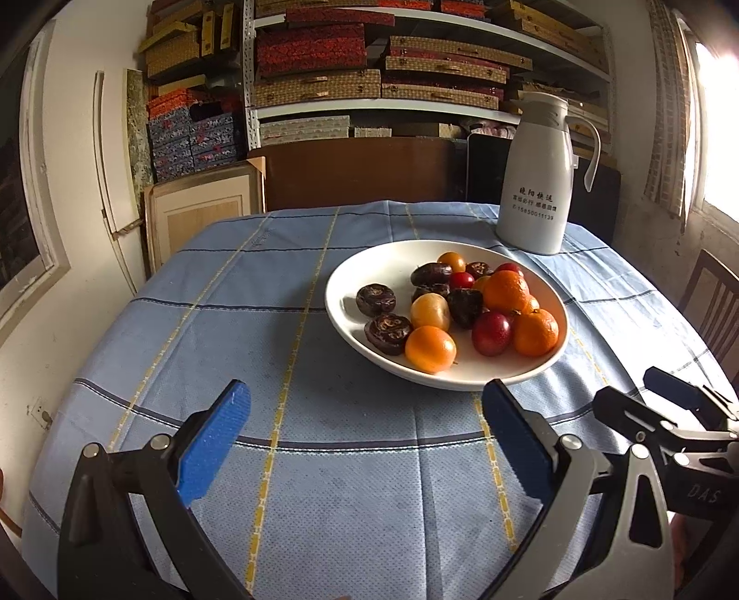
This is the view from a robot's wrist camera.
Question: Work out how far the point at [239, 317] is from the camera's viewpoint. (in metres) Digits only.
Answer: 0.307

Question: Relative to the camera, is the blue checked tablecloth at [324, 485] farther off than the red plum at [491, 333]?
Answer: No.

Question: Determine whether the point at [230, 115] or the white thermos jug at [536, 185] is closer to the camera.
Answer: white thermos jug at [536, 185]

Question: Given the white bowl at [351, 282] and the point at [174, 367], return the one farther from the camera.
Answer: white bowl at [351, 282]

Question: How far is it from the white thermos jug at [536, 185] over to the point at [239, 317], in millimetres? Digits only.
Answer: 496

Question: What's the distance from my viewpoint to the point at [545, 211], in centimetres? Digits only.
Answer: 40.2

